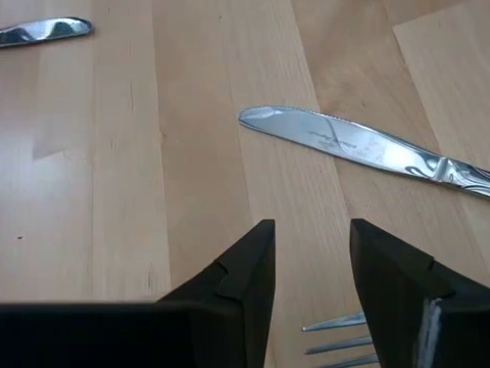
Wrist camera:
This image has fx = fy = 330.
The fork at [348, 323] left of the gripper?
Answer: no
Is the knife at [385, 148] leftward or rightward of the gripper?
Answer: right
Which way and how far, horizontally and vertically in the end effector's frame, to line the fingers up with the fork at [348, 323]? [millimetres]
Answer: right 17 mm / down 47 mm
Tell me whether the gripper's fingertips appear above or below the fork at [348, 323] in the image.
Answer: above
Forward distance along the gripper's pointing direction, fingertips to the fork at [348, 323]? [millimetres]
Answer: 12 mm
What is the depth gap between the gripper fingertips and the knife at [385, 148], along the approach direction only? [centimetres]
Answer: 5.3 cm
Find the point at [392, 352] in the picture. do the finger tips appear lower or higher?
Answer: higher
